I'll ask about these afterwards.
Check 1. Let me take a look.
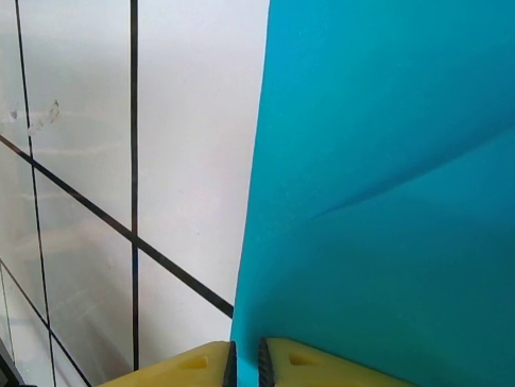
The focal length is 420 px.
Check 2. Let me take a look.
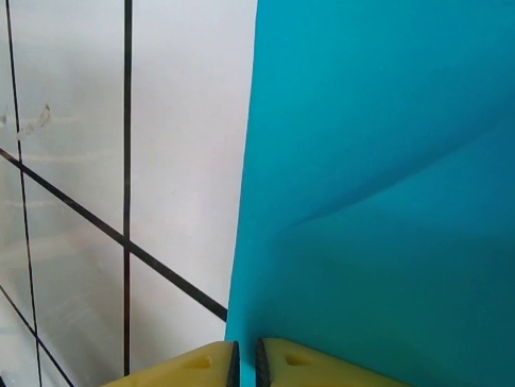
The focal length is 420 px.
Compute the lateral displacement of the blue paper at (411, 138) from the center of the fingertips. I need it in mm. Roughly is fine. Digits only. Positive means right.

22

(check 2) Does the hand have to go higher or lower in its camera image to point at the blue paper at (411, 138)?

up

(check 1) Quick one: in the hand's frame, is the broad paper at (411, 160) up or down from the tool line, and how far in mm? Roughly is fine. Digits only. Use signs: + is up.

51

